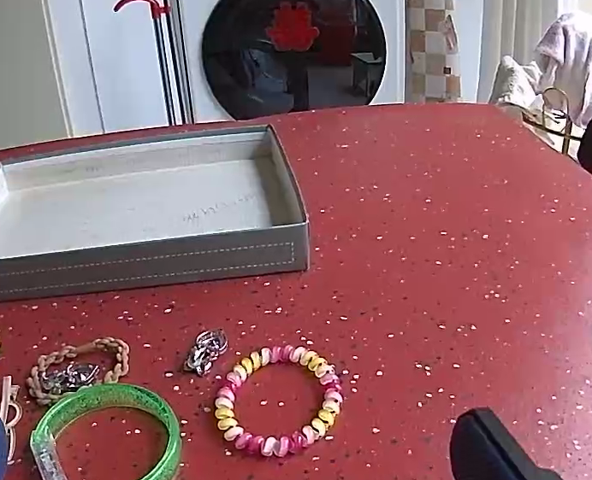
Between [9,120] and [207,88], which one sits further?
[207,88]

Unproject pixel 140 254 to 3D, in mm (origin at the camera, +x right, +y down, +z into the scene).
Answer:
(-102, 10, 336)

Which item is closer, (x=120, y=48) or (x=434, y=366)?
(x=434, y=366)

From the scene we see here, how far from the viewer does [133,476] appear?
0.726 ft

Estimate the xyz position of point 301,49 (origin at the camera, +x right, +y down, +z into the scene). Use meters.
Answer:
(0.025, -0.516, 1.362)

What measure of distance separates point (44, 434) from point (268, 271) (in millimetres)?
185

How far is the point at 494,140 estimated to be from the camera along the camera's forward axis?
0.57 metres

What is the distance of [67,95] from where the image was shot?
111.0 centimetres

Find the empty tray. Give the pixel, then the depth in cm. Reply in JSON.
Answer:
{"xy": [113, 267], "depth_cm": 33.8}

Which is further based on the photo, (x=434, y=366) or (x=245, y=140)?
(x=245, y=140)

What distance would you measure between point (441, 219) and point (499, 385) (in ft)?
0.60

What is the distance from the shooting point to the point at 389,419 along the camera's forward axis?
9.88 inches

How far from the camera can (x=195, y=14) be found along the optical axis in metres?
1.28

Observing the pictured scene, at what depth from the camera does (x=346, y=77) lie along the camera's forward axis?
55.77 inches

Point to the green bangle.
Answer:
(108, 450)

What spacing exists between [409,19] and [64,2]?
93.5cm

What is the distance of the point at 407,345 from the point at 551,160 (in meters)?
0.34

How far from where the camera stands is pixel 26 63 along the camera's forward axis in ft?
3.34

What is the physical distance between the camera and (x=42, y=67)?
1.03 metres
